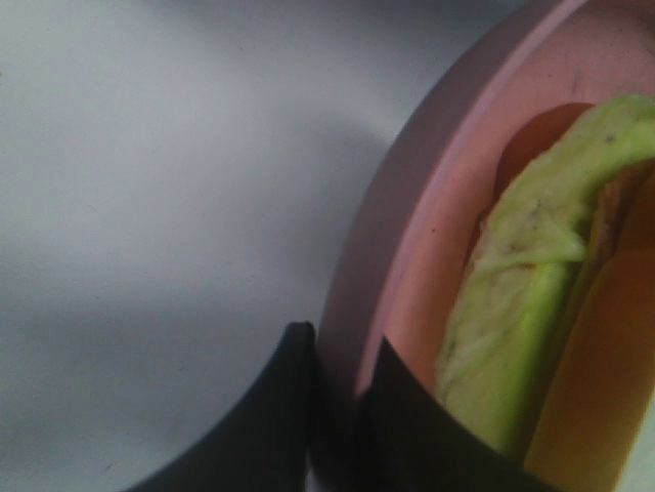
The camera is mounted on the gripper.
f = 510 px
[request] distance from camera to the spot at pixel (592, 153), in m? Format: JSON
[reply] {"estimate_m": 0.130}
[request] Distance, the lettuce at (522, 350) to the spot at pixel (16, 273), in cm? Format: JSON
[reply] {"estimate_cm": 19.8}
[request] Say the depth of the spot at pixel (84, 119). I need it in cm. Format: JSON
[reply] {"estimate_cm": 21.7}
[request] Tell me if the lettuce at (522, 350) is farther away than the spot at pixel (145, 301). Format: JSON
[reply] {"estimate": false}
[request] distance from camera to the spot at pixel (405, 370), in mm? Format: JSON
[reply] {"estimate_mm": 93}
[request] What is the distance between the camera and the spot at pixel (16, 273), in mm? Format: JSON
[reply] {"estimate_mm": 215}
